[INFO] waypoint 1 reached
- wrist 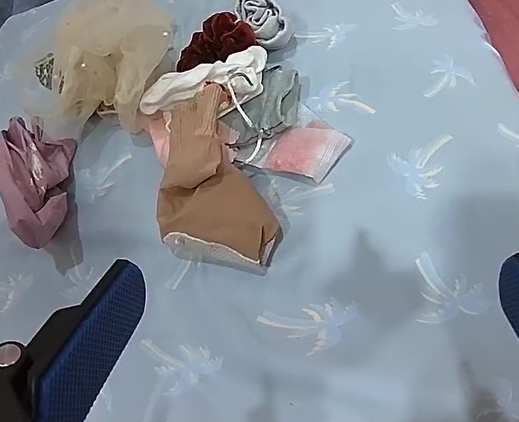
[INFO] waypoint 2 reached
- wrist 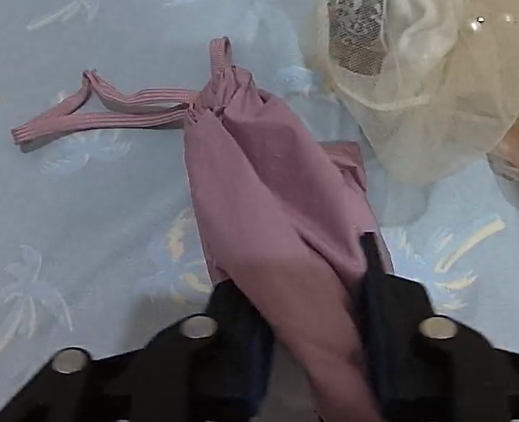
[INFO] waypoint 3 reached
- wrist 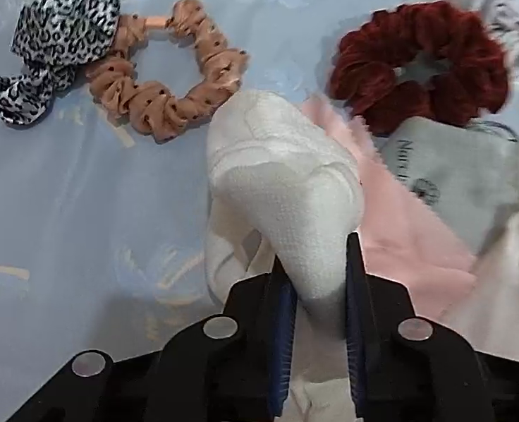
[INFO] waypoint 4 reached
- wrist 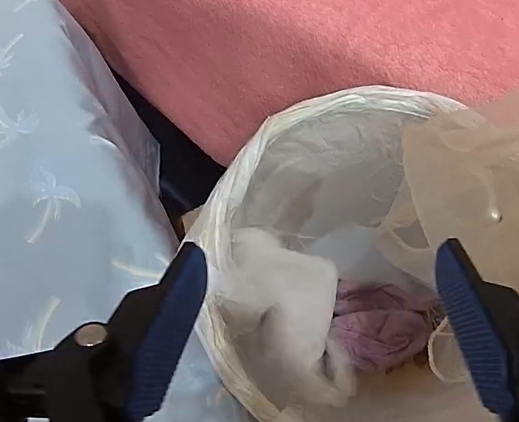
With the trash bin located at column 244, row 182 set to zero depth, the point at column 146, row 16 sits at 15.4 cm.
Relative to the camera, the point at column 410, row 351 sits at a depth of 37.6 cm.
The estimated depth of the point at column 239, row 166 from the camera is 25.7 cm.
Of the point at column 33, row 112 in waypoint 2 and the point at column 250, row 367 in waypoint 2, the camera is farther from the point at column 33, row 112 in waypoint 2.
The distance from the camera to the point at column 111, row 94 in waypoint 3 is 18.0 cm.
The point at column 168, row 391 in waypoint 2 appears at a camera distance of 6.9 cm.
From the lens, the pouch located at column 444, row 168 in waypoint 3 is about 17.7 cm away.
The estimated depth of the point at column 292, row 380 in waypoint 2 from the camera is 14.7 cm.
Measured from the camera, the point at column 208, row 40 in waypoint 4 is 37.7 cm away.
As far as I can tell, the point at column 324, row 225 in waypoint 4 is 42.3 cm from the camera.
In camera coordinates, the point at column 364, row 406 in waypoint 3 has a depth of 6.8 cm.
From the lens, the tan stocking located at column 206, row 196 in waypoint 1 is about 27.0 cm away.
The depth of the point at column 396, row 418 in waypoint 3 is 6.8 cm.
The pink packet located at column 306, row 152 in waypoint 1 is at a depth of 29.3 cm.
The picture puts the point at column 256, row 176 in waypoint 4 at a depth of 27.0 cm.
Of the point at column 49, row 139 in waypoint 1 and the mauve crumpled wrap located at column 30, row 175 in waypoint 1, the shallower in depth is the mauve crumpled wrap located at column 30, row 175 in waypoint 1.
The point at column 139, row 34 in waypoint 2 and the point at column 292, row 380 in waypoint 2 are 17.5 cm apart.
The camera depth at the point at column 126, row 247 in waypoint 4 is 25.8 cm.
